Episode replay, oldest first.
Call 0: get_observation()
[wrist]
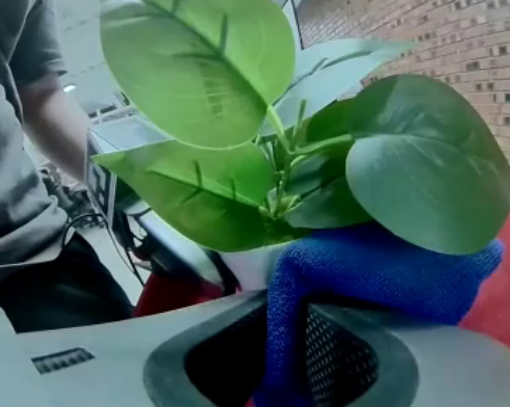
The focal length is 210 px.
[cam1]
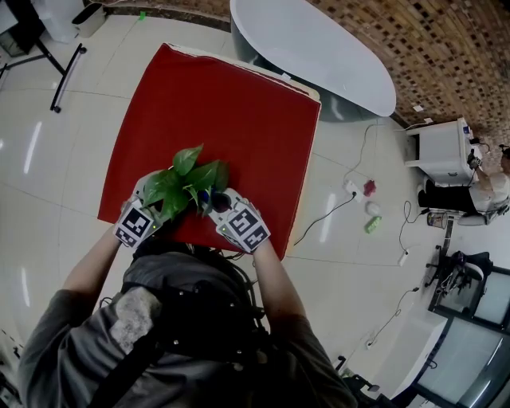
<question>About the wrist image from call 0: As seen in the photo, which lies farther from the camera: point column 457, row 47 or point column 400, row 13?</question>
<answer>point column 400, row 13</answer>
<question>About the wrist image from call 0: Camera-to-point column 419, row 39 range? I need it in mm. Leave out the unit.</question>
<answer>1058</answer>
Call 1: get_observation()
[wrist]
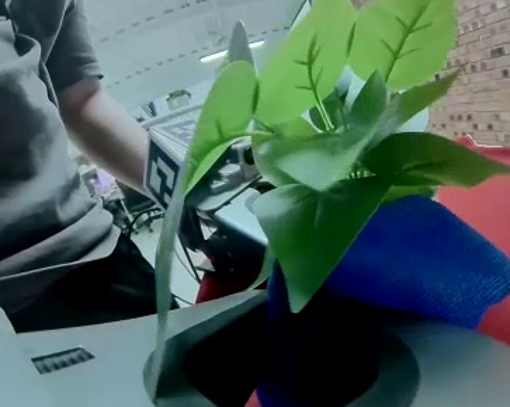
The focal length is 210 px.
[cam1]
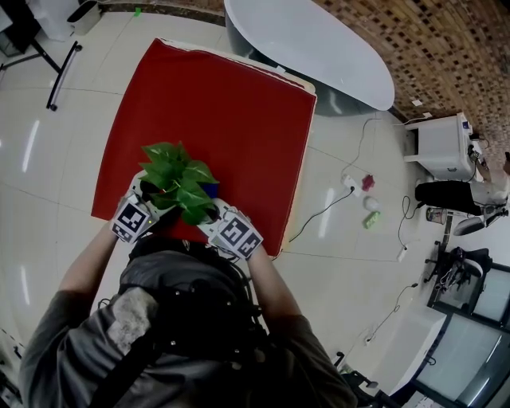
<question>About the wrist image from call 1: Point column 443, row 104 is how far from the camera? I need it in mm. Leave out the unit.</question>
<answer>1217</answer>
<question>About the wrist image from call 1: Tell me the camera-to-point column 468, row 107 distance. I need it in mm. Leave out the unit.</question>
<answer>993</answer>
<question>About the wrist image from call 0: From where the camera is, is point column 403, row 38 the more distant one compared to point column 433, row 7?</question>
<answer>yes</answer>
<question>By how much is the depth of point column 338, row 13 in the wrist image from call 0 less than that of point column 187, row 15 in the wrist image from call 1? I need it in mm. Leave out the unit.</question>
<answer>1222</answer>
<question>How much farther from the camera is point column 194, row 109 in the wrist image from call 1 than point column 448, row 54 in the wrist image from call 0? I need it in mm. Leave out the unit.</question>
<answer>4464</answer>
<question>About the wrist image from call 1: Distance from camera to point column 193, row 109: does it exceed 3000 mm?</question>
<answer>yes</answer>
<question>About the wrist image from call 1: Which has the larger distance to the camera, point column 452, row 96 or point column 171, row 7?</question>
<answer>point column 171, row 7</answer>
